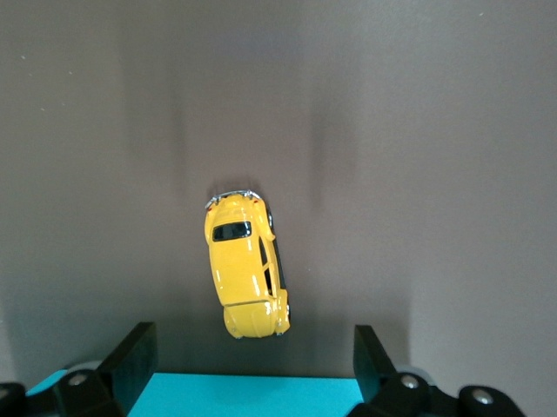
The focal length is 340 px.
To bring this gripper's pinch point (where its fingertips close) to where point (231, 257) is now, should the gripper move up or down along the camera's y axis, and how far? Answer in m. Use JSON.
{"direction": "up", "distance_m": 0.029}

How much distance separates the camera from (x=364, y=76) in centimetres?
21.8

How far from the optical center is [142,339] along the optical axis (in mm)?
134

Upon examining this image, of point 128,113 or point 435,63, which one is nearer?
point 435,63

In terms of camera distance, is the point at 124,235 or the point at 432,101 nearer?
the point at 432,101

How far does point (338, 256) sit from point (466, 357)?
12.3 centimetres

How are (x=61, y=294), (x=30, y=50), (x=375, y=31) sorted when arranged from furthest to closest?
1. (x=61, y=294)
2. (x=30, y=50)
3. (x=375, y=31)

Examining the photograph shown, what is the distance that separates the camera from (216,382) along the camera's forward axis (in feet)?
0.83

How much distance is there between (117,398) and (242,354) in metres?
0.16

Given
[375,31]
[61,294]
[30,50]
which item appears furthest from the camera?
[61,294]

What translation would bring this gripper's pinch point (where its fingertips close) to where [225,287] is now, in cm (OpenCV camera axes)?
(-2.5, -0.8, 5.9)

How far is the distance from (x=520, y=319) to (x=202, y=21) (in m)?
0.30

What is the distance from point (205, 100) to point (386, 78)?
12.2 cm

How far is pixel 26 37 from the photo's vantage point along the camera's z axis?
23.5cm

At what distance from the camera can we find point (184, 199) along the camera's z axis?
0.25m

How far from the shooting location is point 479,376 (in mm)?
250

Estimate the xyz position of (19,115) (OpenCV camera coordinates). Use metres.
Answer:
(-0.193, -0.070, 0.247)

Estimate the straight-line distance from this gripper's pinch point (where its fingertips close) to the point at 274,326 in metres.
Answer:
0.08

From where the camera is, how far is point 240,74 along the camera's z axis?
0.23 metres

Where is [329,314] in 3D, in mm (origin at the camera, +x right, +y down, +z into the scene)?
(37, 79, 253)

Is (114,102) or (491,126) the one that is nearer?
(491,126)

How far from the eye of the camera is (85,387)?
10.2cm

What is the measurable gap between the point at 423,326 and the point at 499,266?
0.07m

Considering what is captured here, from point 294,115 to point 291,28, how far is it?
0.06 metres

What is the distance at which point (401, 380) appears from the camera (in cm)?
10.4

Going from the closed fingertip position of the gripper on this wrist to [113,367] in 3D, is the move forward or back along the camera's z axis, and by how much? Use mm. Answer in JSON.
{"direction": "back", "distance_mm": 51}

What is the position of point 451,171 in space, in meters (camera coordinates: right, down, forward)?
(0.114, -0.026, 0.224)
